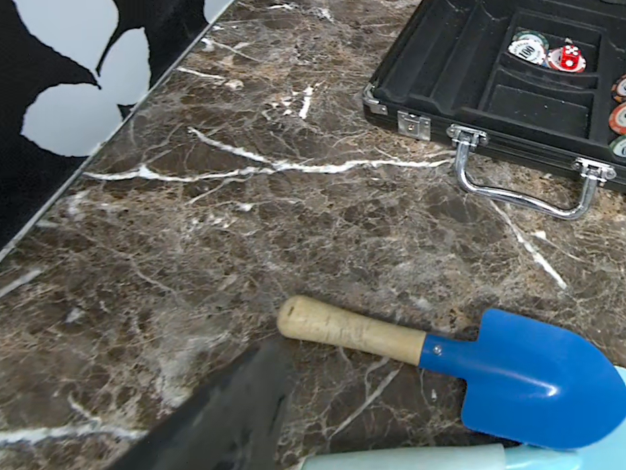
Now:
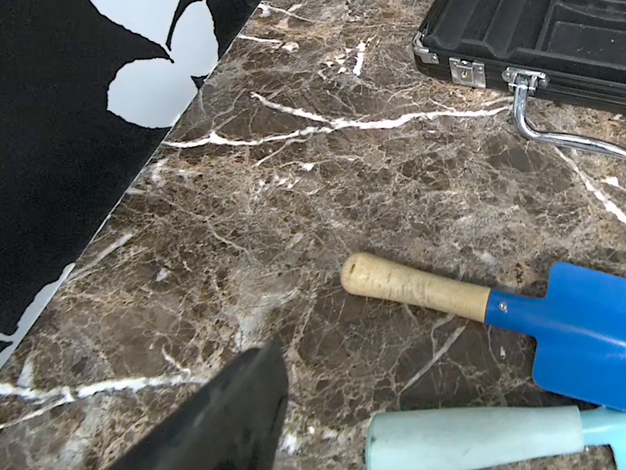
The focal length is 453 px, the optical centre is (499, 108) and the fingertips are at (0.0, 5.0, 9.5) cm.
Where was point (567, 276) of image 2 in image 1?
[497, 322]
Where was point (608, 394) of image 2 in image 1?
[531, 432]
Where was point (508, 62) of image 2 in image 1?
[453, 119]
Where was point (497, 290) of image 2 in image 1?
[432, 335]
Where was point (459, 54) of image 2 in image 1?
[408, 107]
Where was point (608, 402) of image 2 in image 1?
[530, 439]
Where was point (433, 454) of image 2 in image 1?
out of view
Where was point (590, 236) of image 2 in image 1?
[519, 285]
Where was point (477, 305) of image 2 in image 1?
[413, 348]
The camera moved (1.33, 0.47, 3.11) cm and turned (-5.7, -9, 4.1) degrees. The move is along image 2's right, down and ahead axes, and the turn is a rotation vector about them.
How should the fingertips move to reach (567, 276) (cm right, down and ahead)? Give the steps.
Same point in image 1: (497, 322)
Lens distortion: small
With the camera's turn undone = (497, 322) rotated by (5.7, 9, -4.1) degrees = (581, 269)
Parallax in x = 581 - 567 = 14 px
Pixels from centre = 581 - 499 = 82 px
Depth = (focal length * move right - pixels from centre * move ahead) / parallax = (453 * 1.33 - 82 * 3.11) / 14 = (602.49 - 255.02) / 14 = 347.47 / 14 = 24.8 cm
Right of the camera ≈ 3.7 cm
Down from the camera ≈ 8.6 cm
Offset = (right, down, depth) - fingertips = (3.7, 8.6, 24.8) - (0.0, 5.0, 9.5) = (3.7, 3.6, 15.3) cm
Between the fingers? no
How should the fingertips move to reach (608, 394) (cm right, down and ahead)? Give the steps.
Same point in image 1: (531, 432)
Lens distortion: small, but non-square pixels can throw off triangulation
Estimated depth ≈ 22.5 cm
Right of the camera ≈ 5.4 cm
Down from the camera ≈ 13.3 cm
Offset = (right, down, depth) - fingertips = (5.4, 13.3, 22.5) - (0.0, 5.0, 9.5) = (5.4, 8.3, 13.0) cm
Between the fingers? no
